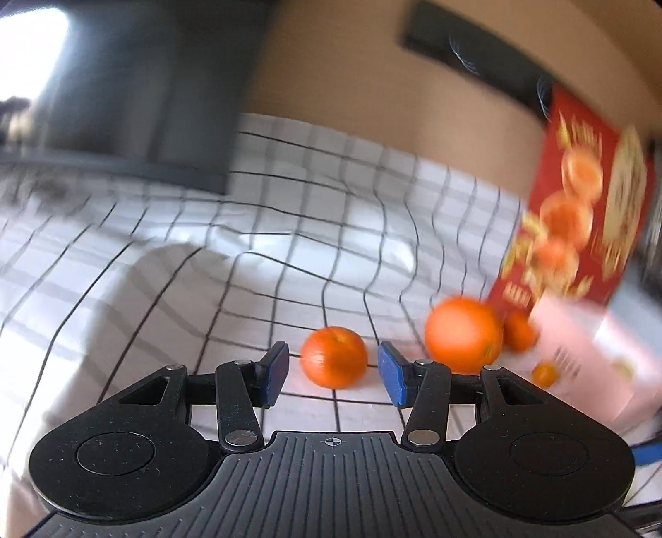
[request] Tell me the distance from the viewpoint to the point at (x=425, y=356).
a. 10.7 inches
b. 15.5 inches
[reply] a
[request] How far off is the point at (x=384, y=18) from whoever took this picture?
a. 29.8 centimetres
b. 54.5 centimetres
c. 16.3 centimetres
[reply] a
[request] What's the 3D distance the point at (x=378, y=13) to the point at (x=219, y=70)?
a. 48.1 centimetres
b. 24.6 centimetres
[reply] b
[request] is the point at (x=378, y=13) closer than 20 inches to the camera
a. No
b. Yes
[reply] b
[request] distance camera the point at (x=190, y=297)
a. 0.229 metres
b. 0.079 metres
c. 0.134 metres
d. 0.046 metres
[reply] a
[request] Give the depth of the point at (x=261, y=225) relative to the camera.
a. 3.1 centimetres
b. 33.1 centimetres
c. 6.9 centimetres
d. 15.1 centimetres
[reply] b
